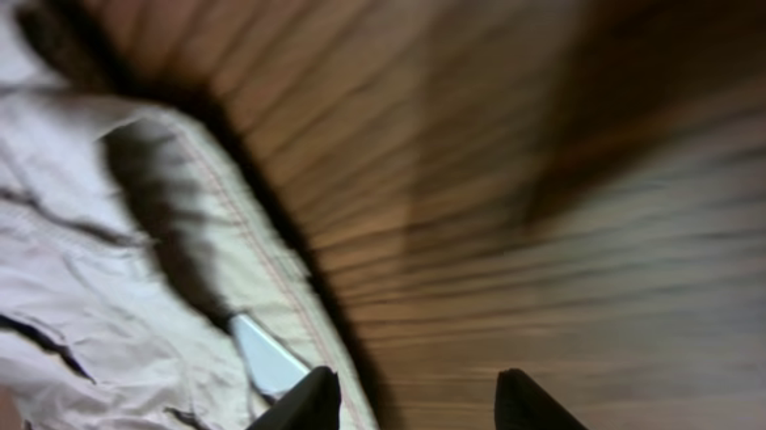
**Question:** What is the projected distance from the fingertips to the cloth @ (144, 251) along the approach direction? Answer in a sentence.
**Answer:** In the gripper's forward direction, the gap from the tips to the cloth @ (144, 251) measures 5.6 centimeters.

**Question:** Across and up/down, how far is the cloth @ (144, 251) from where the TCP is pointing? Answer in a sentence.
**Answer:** Along its own axes, the gripper should go toward the cloth @ (144, 251) by 9.2 centimeters to the left and 0.6 centimeters up.

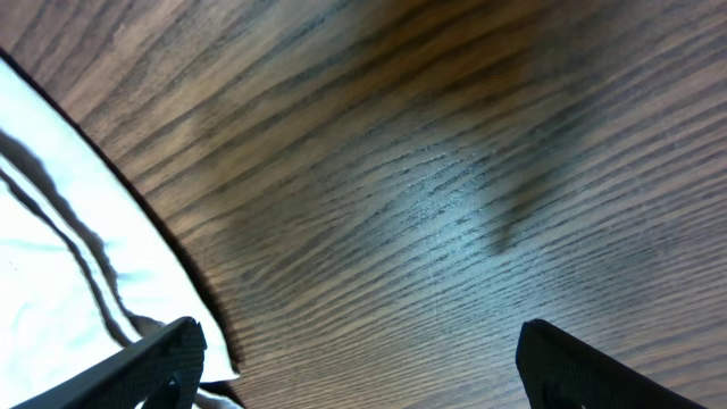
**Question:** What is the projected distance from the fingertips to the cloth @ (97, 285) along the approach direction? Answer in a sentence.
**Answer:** In the gripper's forward direction, the gap from the tips to the cloth @ (97, 285) measures 4.2 centimeters.

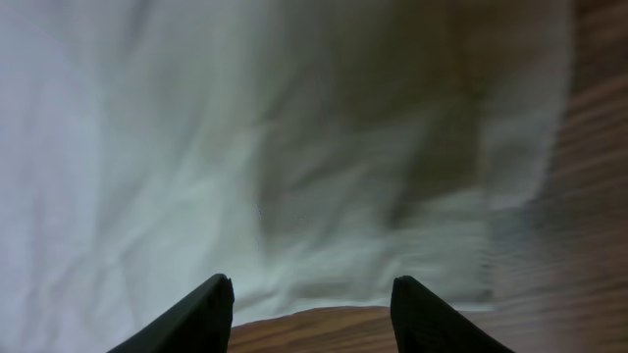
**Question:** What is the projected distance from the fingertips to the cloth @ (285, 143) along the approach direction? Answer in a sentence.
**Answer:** In the gripper's forward direction, the gap from the tips to the cloth @ (285, 143) measures 4.0 centimeters.

